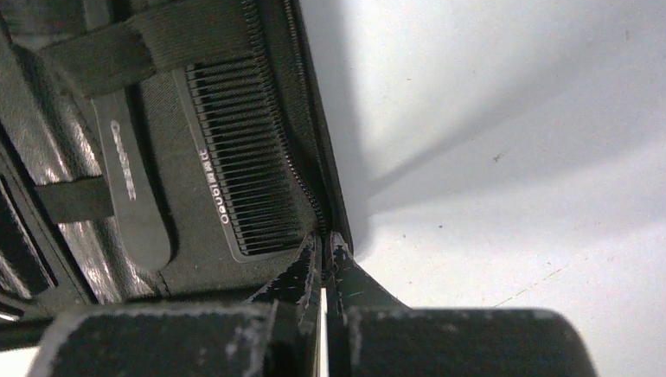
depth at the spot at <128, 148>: 5.3 in
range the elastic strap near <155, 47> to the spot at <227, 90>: 1.0 in
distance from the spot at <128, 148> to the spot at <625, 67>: 7.2 in
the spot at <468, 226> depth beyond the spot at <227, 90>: 1.2 in
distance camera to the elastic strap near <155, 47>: 4.8 in
